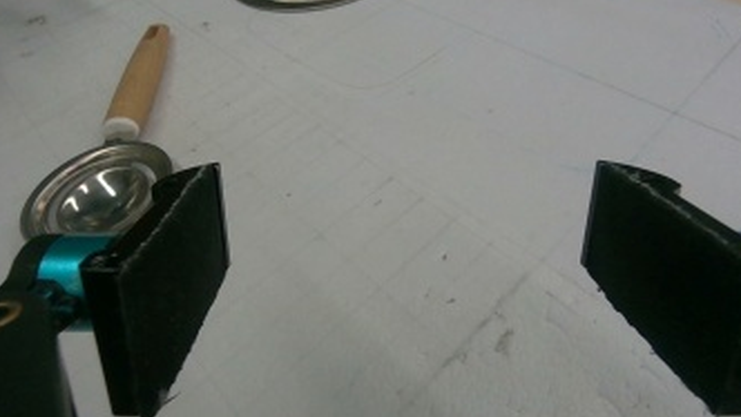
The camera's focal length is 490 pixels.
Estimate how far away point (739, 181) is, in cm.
21.3
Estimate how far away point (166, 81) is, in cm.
31.9
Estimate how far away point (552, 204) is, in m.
0.214
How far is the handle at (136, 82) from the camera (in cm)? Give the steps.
Physical size: about 2.2 cm
Edge pixels: (122, 77), (157, 90)
Size in the image = sqrt((157 - 122)^2 + (90 - 77)^2) = 37 px
Distance = focal length * physical size / size in the image = 490 * 2.2 / 37 = 29.1 cm
